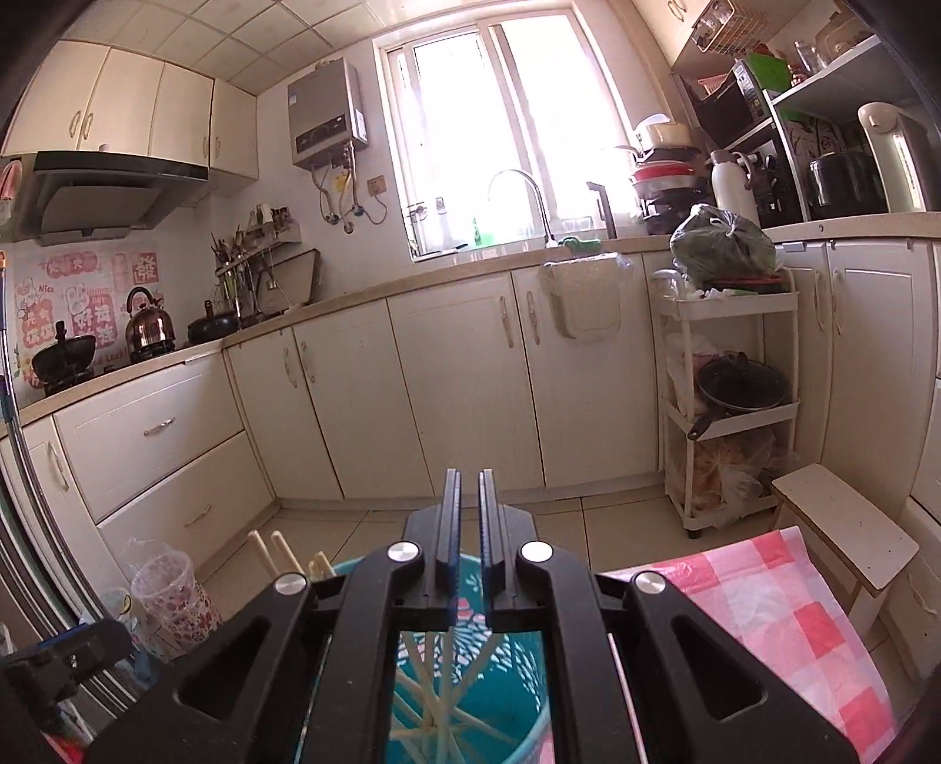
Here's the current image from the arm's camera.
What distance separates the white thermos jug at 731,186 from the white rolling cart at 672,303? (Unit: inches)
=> 21.7
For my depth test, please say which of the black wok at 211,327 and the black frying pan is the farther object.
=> black wok
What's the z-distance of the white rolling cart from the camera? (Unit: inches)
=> 27.6
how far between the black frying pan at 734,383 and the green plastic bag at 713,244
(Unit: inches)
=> 15.2
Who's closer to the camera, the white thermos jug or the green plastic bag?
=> green plastic bag
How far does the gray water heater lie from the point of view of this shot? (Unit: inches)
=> 47.0
